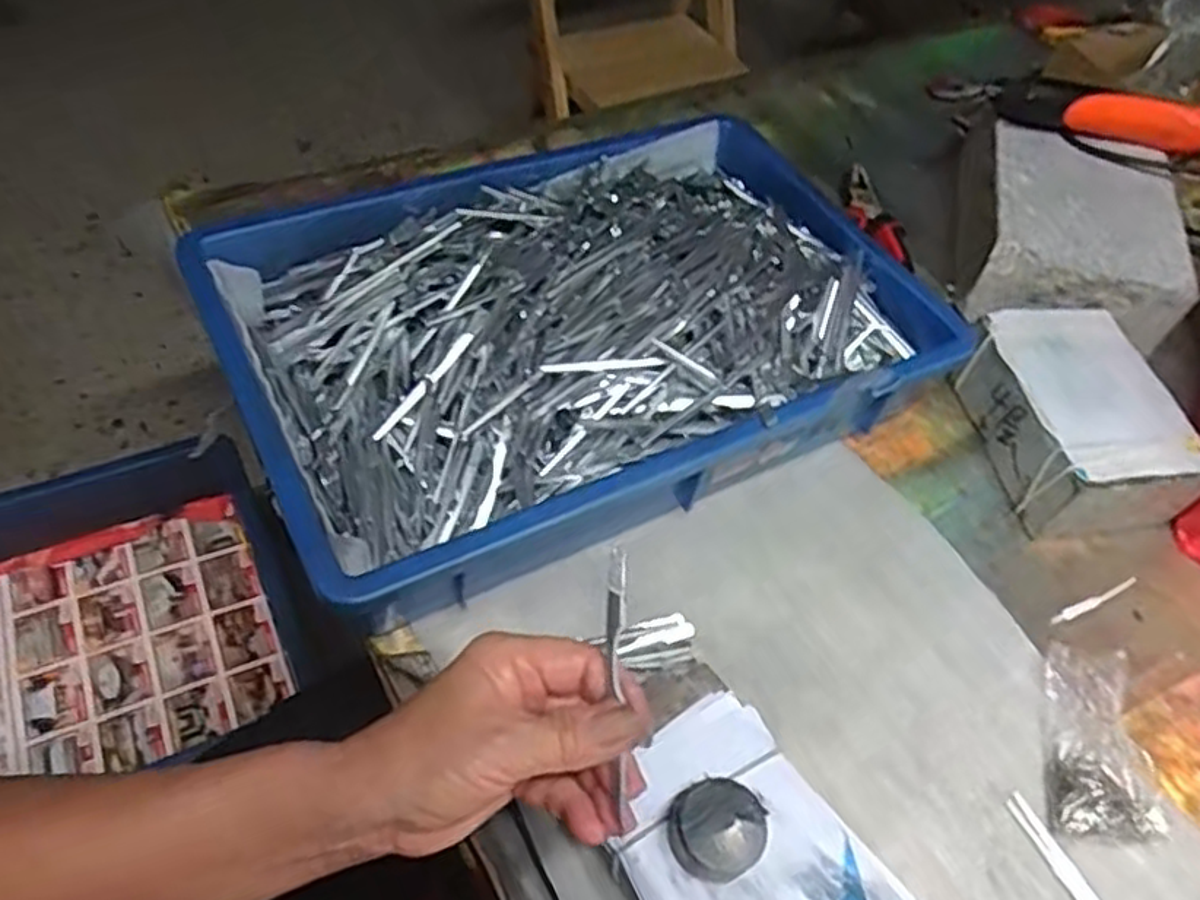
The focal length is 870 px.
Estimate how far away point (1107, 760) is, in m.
0.428
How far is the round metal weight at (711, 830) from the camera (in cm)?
37.5
